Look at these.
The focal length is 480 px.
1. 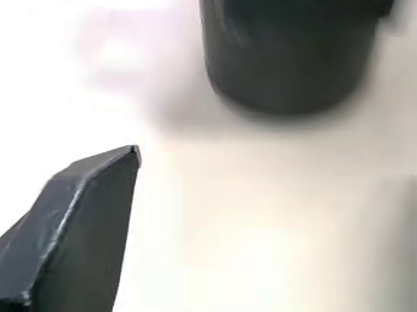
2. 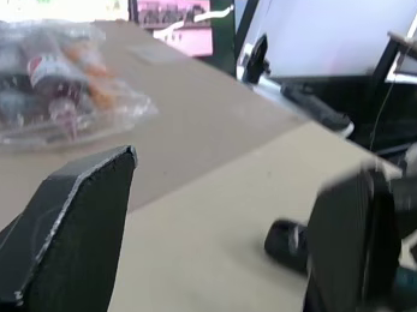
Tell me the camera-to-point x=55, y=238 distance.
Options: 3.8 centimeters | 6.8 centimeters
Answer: 6.8 centimeters
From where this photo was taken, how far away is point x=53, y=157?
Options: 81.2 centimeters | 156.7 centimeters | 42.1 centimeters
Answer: 42.1 centimeters
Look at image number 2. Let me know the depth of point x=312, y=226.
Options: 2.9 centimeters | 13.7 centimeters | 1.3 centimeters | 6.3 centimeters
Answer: 13.7 centimeters
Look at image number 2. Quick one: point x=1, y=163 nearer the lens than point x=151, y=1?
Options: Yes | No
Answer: Yes
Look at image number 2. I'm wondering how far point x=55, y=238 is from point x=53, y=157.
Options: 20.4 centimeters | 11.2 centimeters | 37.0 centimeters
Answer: 37.0 centimeters
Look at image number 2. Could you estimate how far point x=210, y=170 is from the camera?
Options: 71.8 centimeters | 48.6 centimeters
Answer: 48.6 centimeters
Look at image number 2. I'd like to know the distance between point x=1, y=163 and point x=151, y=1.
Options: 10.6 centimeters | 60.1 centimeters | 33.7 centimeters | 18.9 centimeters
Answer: 60.1 centimeters
